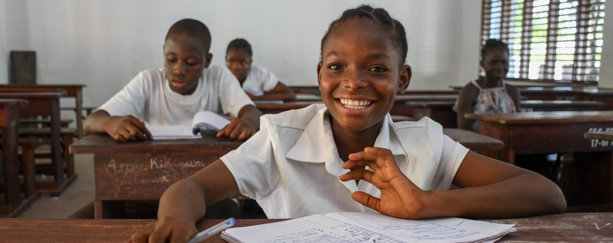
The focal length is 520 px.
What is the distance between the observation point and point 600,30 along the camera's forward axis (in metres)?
5.43

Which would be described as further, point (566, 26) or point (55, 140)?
point (566, 26)

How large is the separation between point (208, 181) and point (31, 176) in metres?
3.05

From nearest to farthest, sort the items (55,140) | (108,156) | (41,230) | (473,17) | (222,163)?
(41,230) < (222,163) < (108,156) < (55,140) < (473,17)

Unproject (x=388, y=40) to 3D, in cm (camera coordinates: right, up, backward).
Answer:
(16, 16, -100)

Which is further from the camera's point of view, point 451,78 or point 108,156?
point 451,78

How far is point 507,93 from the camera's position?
11.4 ft

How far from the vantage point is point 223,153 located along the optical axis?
175 centimetres

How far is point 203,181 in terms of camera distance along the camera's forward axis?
944 mm

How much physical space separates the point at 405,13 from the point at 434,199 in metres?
7.20

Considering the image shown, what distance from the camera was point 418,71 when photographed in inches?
308

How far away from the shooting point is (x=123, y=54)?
6.91 metres

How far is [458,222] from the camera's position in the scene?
0.80 meters

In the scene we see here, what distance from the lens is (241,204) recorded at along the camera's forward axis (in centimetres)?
248

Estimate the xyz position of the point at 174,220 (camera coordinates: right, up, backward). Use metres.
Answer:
(-0.18, -0.14, -0.73)

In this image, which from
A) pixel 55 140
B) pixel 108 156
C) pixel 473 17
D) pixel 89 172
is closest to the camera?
pixel 108 156

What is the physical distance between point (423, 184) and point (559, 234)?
0.97ft

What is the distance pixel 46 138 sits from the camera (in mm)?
4148

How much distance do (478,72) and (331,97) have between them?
7.15m

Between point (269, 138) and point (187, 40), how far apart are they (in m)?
1.13

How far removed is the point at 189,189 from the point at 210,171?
100 millimetres

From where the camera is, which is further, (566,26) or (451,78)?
(451,78)

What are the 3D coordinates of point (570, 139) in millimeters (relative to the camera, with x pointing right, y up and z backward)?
(1256, -85, -2469)
